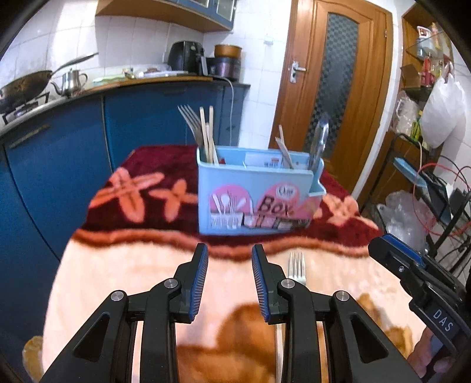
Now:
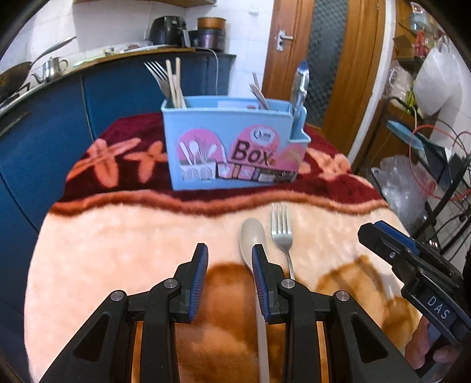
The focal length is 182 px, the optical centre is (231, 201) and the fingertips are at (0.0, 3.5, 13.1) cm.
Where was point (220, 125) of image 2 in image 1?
[251, 182]
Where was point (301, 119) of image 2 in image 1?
[318, 170]
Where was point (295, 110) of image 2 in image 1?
[314, 161]
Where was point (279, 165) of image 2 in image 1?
[297, 215]
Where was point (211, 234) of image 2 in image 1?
[237, 277]
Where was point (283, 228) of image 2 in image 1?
[299, 273]
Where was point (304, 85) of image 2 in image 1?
[324, 138]
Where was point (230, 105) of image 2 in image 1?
[256, 158]
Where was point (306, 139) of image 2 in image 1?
[322, 191]
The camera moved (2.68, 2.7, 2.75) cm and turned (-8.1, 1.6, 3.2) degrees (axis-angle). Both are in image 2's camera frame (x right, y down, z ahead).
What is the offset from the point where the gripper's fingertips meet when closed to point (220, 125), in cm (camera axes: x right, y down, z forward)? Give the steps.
Match in image 1: (251, 182)
Lens distortion: too large to triangulate
Depth ~ 18.0 cm
Right of the camera ~ -1.2 cm
Down from the camera ~ -8.0 cm
Offset = (right, down, depth) - fingertips = (-1.2, -8.0, 18.0) - (0.0, 3.5, 13.1) = (-1.2, -11.5, 4.9) cm
Between the fingers? no
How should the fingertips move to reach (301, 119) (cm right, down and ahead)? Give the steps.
Match in image 1: (318, 170)
Lens distortion: too large to triangulate
Depth ~ 23.9 cm
Right of the camera ~ 10.5 cm
Down from the camera ~ -12.3 cm
Offset = (right, down, depth) - fingertips = (10.5, -12.3, 23.9) - (0.0, 3.5, 13.1) = (10.5, -15.8, 10.8) cm
Between the fingers? no
